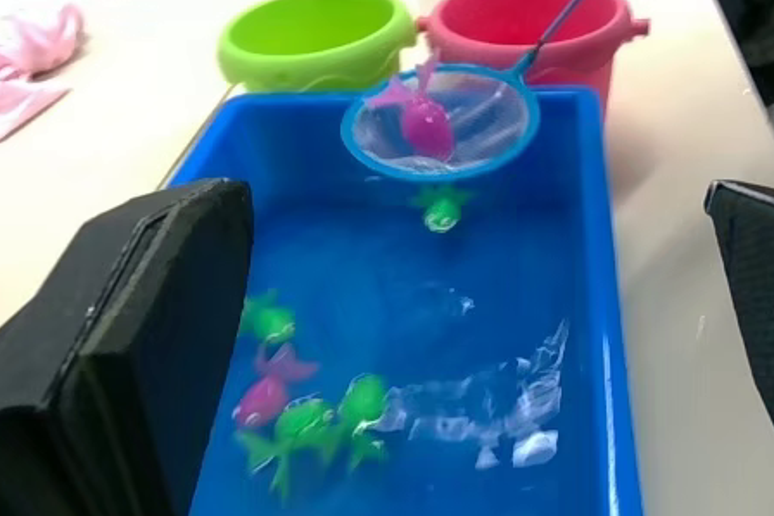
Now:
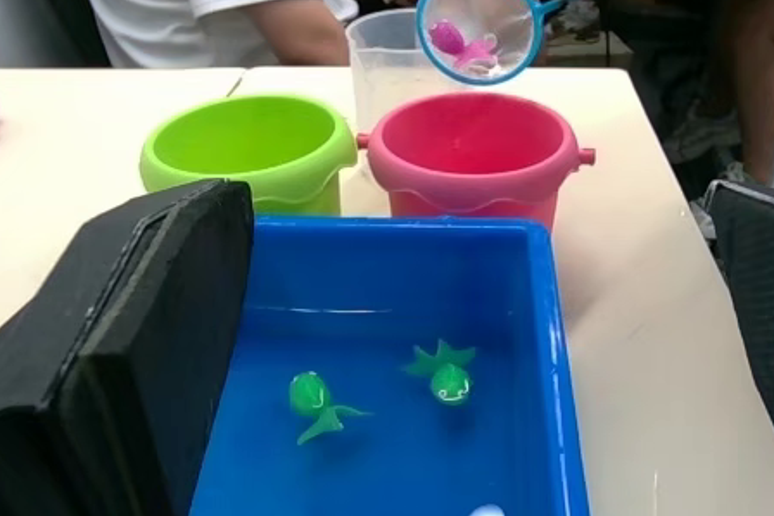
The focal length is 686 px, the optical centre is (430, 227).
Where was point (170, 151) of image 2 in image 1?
[244, 39]
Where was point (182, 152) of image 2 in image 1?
[254, 40]
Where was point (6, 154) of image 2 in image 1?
[96, 64]
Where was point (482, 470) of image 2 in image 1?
[534, 315]
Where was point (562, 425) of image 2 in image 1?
[602, 259]
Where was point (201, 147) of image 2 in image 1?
[270, 37]
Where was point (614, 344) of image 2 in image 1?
[667, 211]
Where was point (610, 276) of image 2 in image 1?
[667, 151]
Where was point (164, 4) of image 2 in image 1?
out of view
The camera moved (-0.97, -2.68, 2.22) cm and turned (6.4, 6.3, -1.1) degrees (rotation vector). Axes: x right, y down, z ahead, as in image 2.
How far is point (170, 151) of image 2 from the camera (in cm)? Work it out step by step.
Match in image 1: (244, 39)
Lens distortion: small
Corrected for the turn = (244, 39) rotated by (-6.4, -6.3, 1.1) degrees = (169, 110)
Shift in y = 110 - 151 = -41 px
Pixels from centre = 110 - 227 = -117 px
Depth = (focal length * move down - pixels from centre * move ahead) / shift = (686 * (-2.68) - (-117) * 2.22) / (-41) = (-1838.48 - (-259.74)) / (-41) = -1578.74 / (-41) = 38.5 cm
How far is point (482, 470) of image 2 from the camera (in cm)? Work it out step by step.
Match in image 1: (534, 315)
Lens distortion: small
Corrected for the turn = (534, 315) rotated by (-6.4, -6.3, 1.1) degrees = (457, 394)
Shift in y = 394 - 470 = -76 px
Pixels from centre = 394 - 227 = 167 px
Depth = (focal length * move down - pixels from centre * move ahead) / shift = (686 * (-2.68) - 167 * 2.22) / (-76) = (-1838.48 - 370.74) / (-76) = -2209.22 / (-76) = 29.1 cm
